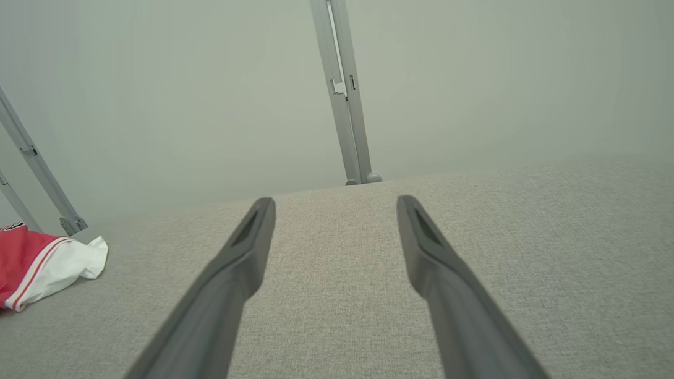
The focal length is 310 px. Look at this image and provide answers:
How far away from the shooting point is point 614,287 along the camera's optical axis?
9.90 inches

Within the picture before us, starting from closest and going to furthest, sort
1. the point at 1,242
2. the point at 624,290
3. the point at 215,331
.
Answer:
1. the point at 215,331
2. the point at 624,290
3. the point at 1,242

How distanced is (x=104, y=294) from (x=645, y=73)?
1057 millimetres

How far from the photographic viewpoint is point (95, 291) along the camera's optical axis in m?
0.376

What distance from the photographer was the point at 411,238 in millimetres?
92

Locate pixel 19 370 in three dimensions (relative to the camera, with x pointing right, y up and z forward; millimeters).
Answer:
(-332, -190, 288)

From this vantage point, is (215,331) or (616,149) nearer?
(215,331)

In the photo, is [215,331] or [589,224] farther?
[589,224]

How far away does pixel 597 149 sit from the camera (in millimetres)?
721

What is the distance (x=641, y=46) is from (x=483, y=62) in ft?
1.031

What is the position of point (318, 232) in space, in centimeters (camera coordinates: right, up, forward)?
(-2.4, -5.6, 39.6)

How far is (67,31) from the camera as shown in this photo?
733mm

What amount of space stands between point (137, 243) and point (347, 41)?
1.927 feet

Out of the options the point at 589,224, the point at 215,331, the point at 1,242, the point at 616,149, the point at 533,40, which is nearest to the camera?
the point at 215,331

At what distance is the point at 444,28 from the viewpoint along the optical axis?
0.649 m

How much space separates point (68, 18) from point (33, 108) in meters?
0.336

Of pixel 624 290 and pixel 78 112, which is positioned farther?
pixel 78 112

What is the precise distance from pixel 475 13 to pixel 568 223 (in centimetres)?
50.4

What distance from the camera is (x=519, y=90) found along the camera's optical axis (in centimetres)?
68.8

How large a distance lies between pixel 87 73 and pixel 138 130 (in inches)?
7.82

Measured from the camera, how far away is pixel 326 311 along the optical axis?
282 millimetres

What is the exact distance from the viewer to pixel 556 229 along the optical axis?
323 mm

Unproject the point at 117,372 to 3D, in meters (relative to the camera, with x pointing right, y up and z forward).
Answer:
(-0.201, -0.169, 0.267)
